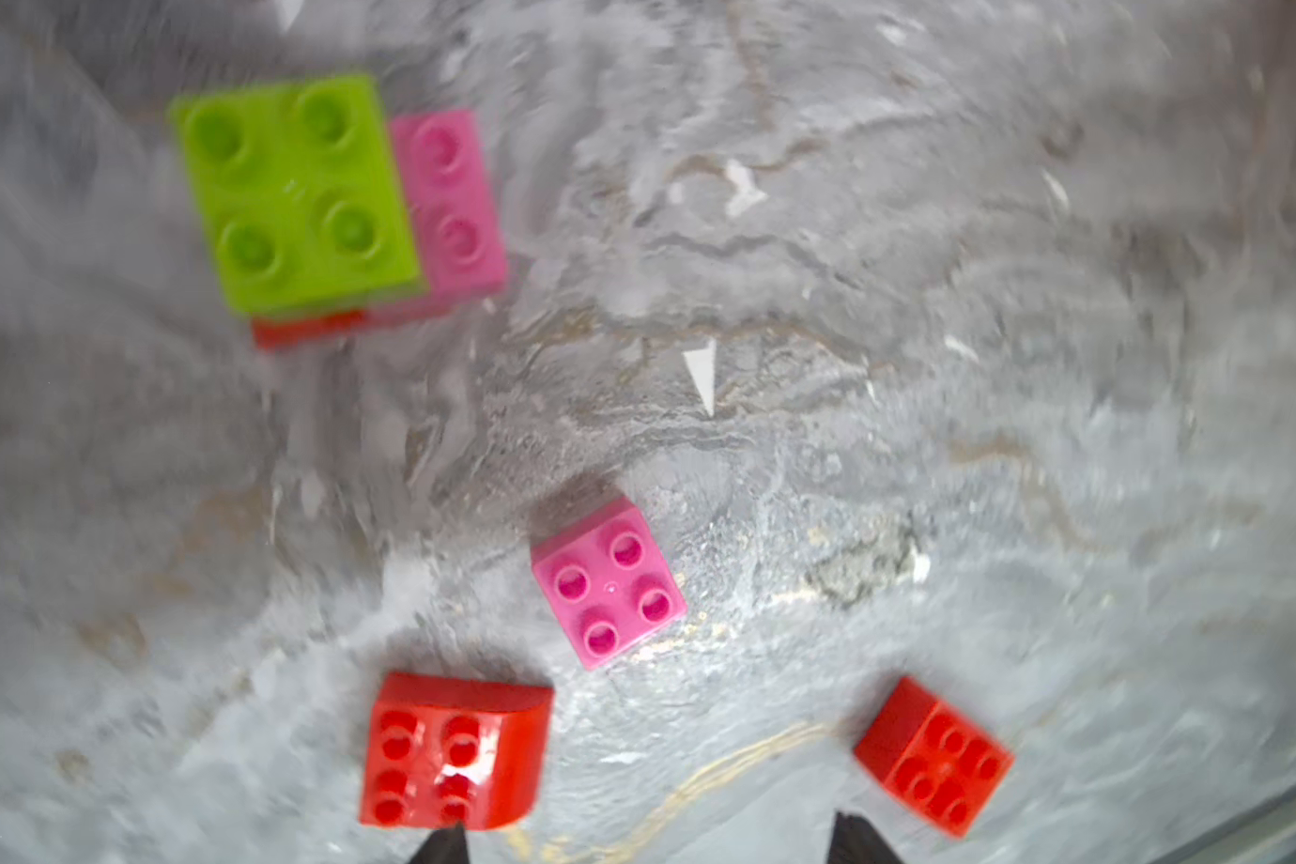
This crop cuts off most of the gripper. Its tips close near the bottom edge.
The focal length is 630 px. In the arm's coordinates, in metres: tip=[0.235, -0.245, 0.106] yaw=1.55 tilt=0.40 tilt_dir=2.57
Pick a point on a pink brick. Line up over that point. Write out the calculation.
Pink brick: pixel (608, 581)
Where the gripper would land: (591, 660)
Error right in the picture ~ 0.005 m
Error up in the picture ~ 0.019 m
Picture right, in the arm's axes = (cos(yaw), sin(yaw)) = (cos(1.55), sin(1.55)) = (0.021, 1.000)
Picture up, in the arm's axes = (-sin(yaw), cos(yaw)) = (-1.000, 0.021)
Move = error right * picture right + error up * picture up = 0.005 * (0.021, 1.000) + 0.019 * (-1.000, 0.021) = (-0.019, 0.005) m
Target = tip + move = (0.235, -0.245) + (-0.019, 0.005) = (0.216, -0.240) m
Distance to move = sqrt((-0.019)**2 + 0.005**2) = 0.01965 m
Lined up to begin with (within 0.02 m)? 0.01965 < 0.02, so yes
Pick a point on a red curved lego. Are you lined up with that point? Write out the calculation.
Red curved lego: pixel (453, 752)
Where the gripper would land: (591, 660)
Error right in the picture ~ -0.035 m
Error up in the picture ~ -0.019 m
Picture right, in the arm's axes = (cos(yaw), sin(yaw)) = (cos(1.55), sin(1.55)) = (0.021, 1.000)
Picture up, in the arm's axes = (-sin(yaw), cos(yaw)) = (-1.000, 0.021)
Move = error right * picture right + error up * picture up = -0.035 * (0.021, 1.000) + (-0.019) * (-1.000, 0.021) = (0.018, -0.035) m
Target = tip + move = (0.235, -0.245) + (0.018, -0.035) = (0.253, -0.280) m
Distance to move = sqrt(0.018**2 + (-0.035)**2) = 0.039 m
Lined up (within 0.02 m)? 0.039 >= 0.02, so no
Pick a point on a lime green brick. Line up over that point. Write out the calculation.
Lime green brick: pixel (296, 192)
Where the gripper would land: (591, 660)
Error right in the picture ~ -0.052 m
Error up in the picture ~ 0.095 m
Picture right, in the arm's axes = (cos(yaw), sin(yaw)) = (cos(1.55), sin(1.55)) = (0.021, 1.000)
Picture up, in the arm's axes = (-sin(yaw), cos(yaw)) = (-1.000, 0.021)
Move = error right * picture right + error up * picture up = -0.052 * (0.021, 1.000) + 0.095 * (-1.000, 0.021) = (-0.096, -0.050) m
Target = tip + move = (0.235, -0.245) + (-0.096, -0.050) = (0.139, -0.295) m
Distance to move = sqrt((-0.096)**2 + (-0.050)**2) = 0.108 m
Lined up to begin with (within 0.02 m)? 0.108 >= 0.02, so no
